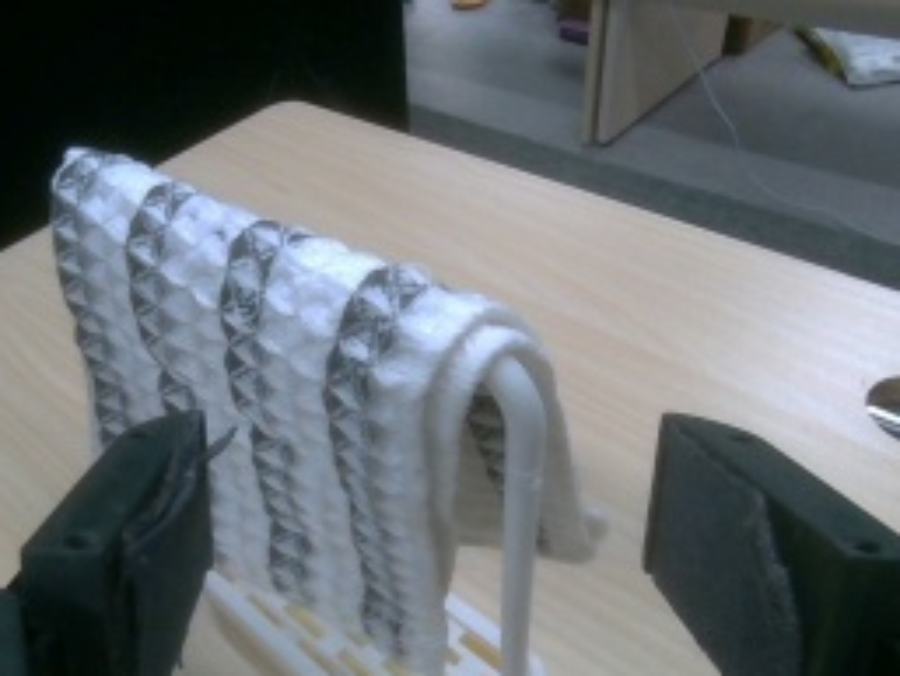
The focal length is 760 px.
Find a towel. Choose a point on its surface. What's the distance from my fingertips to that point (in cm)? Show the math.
Where the fingertips would meet: pixel (419, 454), depth ≈ 11.2 cm
Towel: pixel (243, 320), depth ≈ 17.0 cm
Forward = object depth − fingertip depth = 17.0 − 11.2 = 5.8 cm
Right of the fingertips ≈ -3.5 cm
Down from the fingertips ≈ -2.6 cm
Straight-line distance = √(forward² + right² + down²) = √(5.8² + (-3.5)² + (-2.6)²) = 7.3 cm
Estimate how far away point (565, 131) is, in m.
1.788
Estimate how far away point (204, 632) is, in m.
0.323
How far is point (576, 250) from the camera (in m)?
0.472
